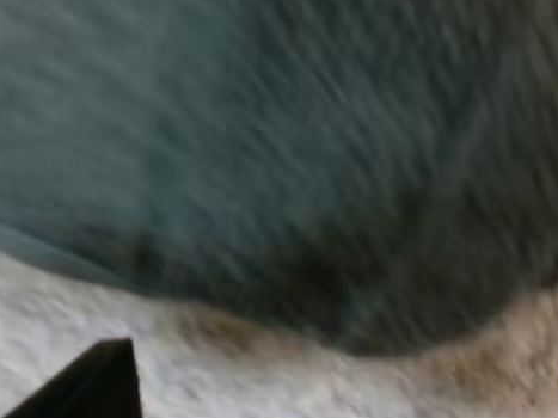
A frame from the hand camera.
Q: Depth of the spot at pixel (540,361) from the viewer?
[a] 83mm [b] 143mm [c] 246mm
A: [b]
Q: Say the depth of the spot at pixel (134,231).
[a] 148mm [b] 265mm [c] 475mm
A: [a]
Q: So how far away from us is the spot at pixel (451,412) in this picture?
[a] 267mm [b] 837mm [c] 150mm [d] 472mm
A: [c]
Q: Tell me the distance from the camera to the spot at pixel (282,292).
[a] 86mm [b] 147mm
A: [b]
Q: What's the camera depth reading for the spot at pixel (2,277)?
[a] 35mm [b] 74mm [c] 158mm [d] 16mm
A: [c]
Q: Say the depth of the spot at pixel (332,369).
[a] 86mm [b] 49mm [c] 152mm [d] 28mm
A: [c]
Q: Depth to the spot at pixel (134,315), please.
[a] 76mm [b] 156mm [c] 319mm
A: [b]
